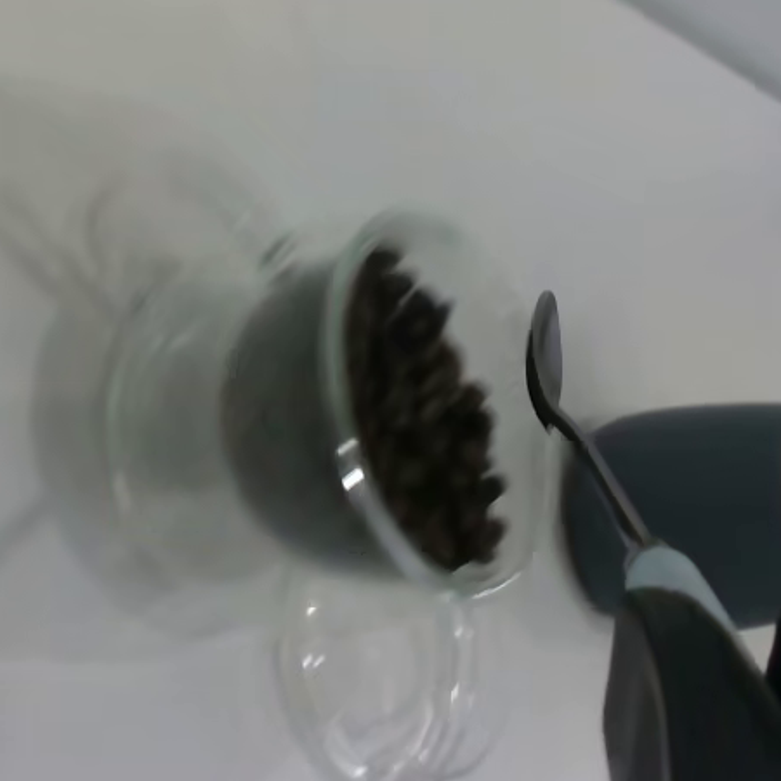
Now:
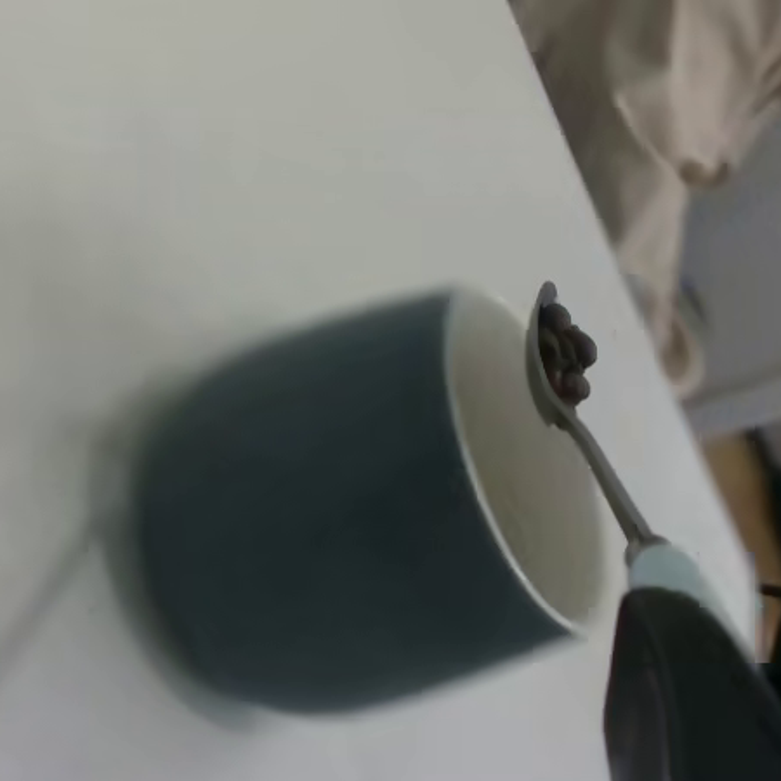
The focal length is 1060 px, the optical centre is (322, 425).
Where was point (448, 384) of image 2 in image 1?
out of view
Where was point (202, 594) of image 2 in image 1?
[605, 536]
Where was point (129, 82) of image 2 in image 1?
[603, 262]
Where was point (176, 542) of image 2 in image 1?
[596, 505]
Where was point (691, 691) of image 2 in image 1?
on the gripper
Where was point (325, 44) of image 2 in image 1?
[706, 270]
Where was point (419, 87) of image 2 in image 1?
[759, 317]
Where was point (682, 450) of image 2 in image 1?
out of view
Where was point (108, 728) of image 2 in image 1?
[534, 592]
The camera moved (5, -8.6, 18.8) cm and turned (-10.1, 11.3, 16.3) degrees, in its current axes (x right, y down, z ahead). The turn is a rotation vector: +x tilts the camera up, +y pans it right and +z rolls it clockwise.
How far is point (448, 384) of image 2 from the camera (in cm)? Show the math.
Match in image 1: out of view, so can't triangulate
Depth by eye ≈ 20.4 cm
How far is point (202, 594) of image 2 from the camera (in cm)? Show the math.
Match in image 1: (605, 536)
Lens distortion: small
With the camera's turn undone = (605, 536) rotated by (10.1, -11.3, -16.3) degrees = (385, 298)
Shift in y = 298 - 594 = -296 px
Pixels from centre = 298 - 425 = -127 px
Depth = (focal length * move down - pixels from centre * move ahead) / shift = (1060 * (-8.6) - (-127) * 18.8) / (-296) = (-9116 - (-2387.6)) / (-296) = -6728.4 / (-296) = 22.7 cm
